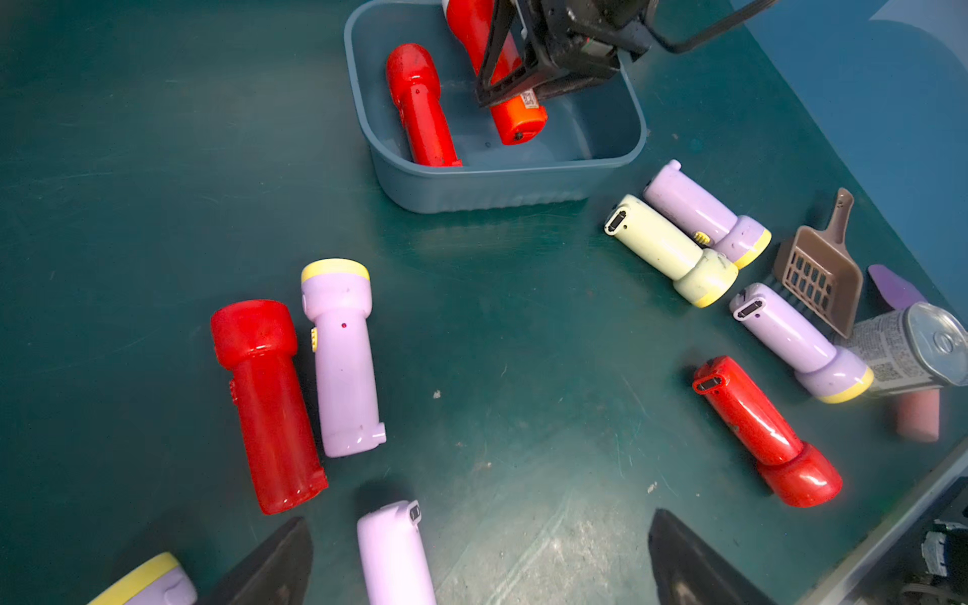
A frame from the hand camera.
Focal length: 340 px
**Suppose you drive the end effector forward by 3 in. Would you still come up short of the yellow-ringed lilac flashlight at pixel (x=344, y=361)?**
Yep.

**Distance the end effector must still advance to draw even with the pale yellow flashlight at pixel (x=666, y=251)? Tell me briefly.**
Looks like 9.3 in.

**Does the lilac neighbour sit on the left-hand side of the gripper in this picture?**
Nope.

**I need the distance from the fingertips to the loose red flashlight at pixel (x=418, y=105). Tell me briefly.**
The gap is 11.0 in.

**Relative to the gripper, how far over to the left or right is the pale yellow flashlight at pixel (x=666, y=251)? Tell me briefly.**
6.7 in right, approximately.

**In gripper-forward terms, how far away is the red-headed flashlight at pixel (x=267, y=409) from the tips? Tell me briefly.**
About 3.5 in, forward only.

**The yellow-ringed lilac flashlight at pixel (x=344, y=361), left or right of the fingertips, and how much? Tell me briefly.**
Maybe 3.3 in left.

**Tell me whether the red-headed flashlight at pixel (x=267, y=409) is left or right of the end effector. Tell me briefly.**
I'd say left.

